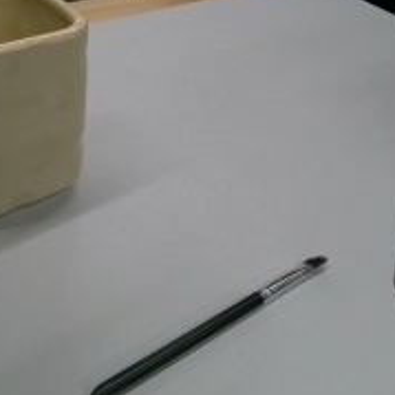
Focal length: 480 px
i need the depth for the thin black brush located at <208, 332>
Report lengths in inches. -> 9.6 in
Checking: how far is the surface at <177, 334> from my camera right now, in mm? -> 241 mm
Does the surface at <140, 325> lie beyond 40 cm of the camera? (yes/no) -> no
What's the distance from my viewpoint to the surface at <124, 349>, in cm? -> 22.9 cm
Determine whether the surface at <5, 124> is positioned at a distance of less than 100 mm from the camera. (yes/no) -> no
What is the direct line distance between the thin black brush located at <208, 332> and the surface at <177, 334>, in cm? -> 1.5 cm
